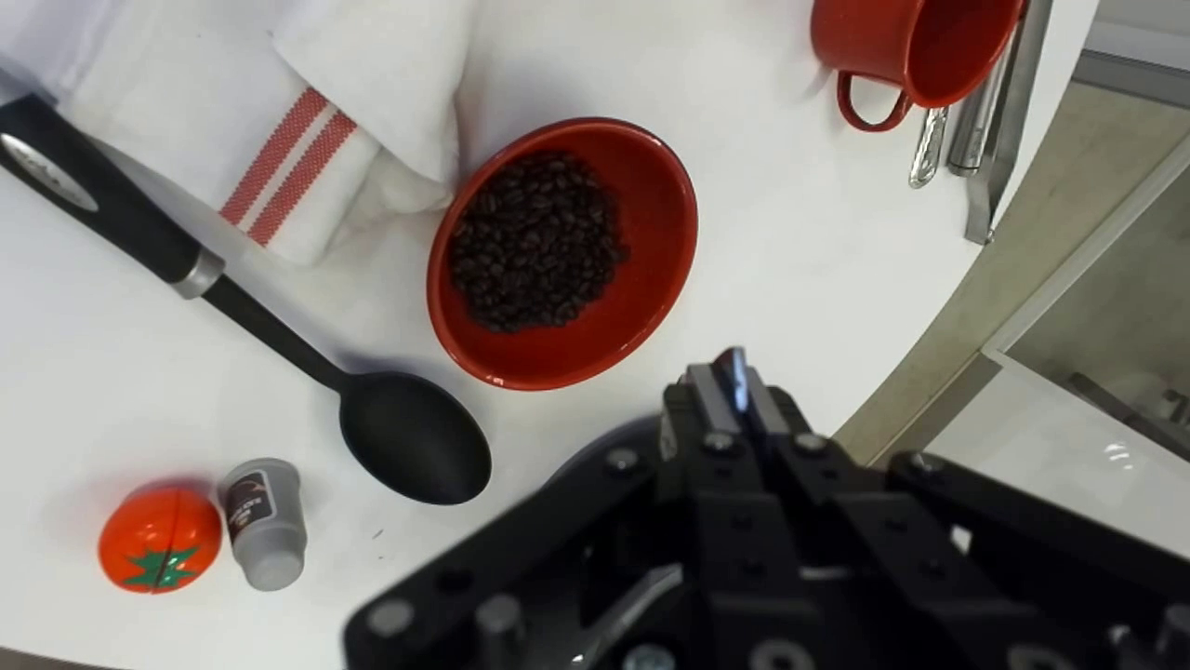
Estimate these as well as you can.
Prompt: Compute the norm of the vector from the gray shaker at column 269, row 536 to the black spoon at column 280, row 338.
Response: Close to 116 millimeters.

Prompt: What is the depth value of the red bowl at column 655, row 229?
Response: Its depth is about 409 millimeters.

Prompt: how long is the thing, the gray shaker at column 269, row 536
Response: 78 millimeters, roughly.

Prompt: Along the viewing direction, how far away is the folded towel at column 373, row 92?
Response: About 287 millimeters from the camera.

